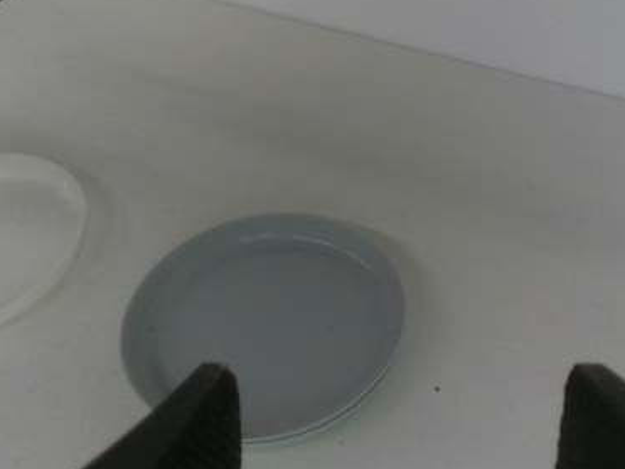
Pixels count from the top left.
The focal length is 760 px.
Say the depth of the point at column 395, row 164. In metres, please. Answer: 0.611 m.
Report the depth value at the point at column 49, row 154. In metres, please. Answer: 0.663 m.
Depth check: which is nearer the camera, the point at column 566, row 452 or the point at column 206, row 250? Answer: The point at column 566, row 452.
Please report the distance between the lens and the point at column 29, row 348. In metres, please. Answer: 0.521 m.
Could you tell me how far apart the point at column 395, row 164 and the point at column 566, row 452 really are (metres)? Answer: 0.507 m.
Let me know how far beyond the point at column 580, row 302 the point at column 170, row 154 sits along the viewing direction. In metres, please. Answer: 0.140 m.
